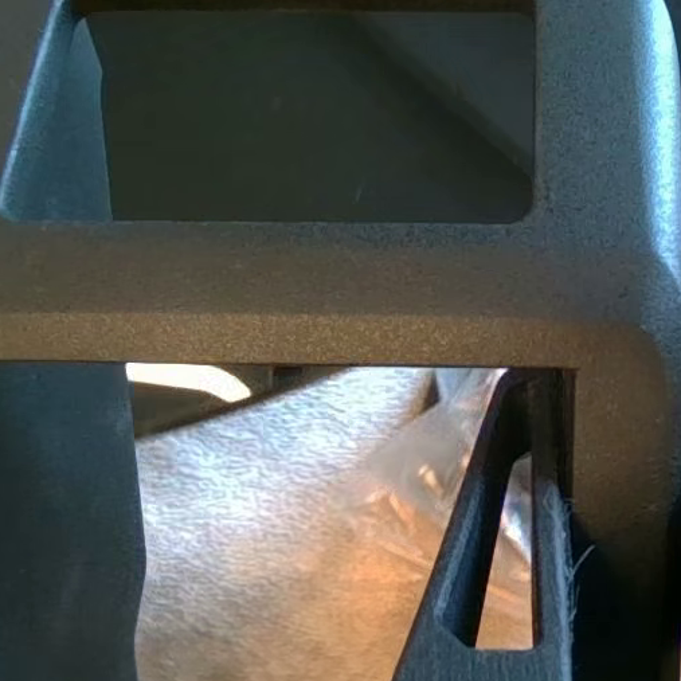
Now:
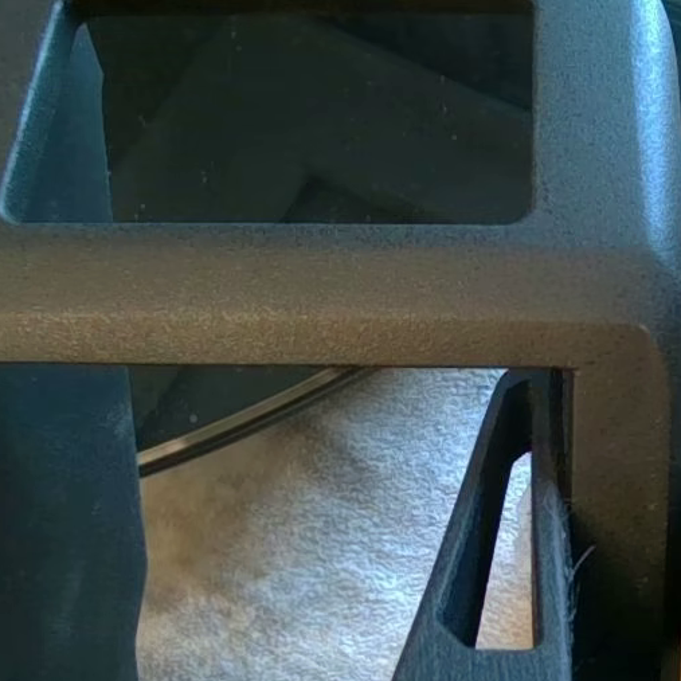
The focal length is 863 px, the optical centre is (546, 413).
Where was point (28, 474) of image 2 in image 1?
on the gripper
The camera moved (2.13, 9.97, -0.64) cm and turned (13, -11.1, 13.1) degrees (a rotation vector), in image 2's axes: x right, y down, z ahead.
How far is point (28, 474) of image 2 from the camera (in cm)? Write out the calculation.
Same point in image 1: it moves with the camera, so can't triangulate
Estimated depth ≈ 11.2 cm
